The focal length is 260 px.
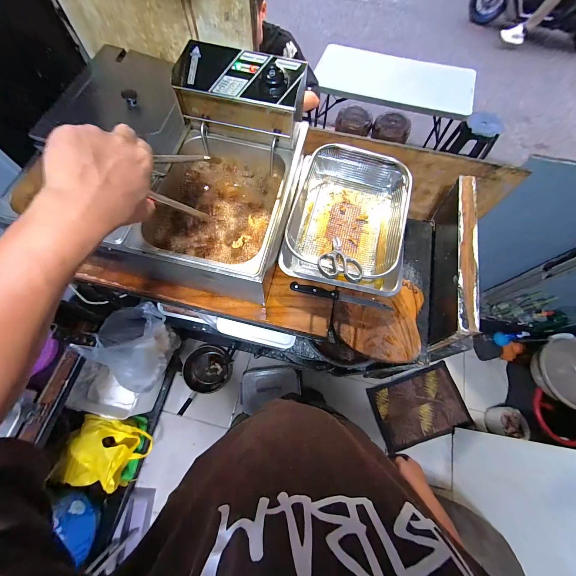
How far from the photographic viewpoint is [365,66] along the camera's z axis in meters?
2.141

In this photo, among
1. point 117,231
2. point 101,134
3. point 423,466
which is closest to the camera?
point 101,134

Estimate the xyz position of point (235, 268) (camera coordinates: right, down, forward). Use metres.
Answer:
(-0.099, -0.037, 0.490)

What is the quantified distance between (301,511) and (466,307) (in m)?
0.458

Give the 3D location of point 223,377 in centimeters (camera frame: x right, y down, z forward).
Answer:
(-35.5, 48.9, 142.1)

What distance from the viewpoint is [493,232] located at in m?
1.348

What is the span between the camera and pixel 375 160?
28.05 inches

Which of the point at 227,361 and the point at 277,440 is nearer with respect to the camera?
the point at 277,440

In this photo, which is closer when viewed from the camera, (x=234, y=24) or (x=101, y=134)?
(x=101, y=134)

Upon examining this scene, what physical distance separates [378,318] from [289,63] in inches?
22.36

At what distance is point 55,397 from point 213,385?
827 millimetres

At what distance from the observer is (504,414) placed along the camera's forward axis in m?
1.378

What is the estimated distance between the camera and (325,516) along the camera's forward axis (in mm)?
247

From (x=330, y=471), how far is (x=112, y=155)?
42.6 cm

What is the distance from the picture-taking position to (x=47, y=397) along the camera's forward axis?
0.620 m

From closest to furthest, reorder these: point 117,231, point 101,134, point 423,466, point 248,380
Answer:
point 101,134
point 117,231
point 248,380
point 423,466

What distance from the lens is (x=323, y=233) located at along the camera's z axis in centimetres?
69.6

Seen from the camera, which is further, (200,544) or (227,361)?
(227,361)

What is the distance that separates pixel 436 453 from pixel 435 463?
48 mm

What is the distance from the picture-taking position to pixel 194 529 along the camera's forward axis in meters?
0.242

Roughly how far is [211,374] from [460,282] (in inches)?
49.99

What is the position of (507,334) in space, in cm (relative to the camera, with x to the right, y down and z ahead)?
(120.0, 25.2, 142.2)

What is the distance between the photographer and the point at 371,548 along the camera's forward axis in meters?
0.215
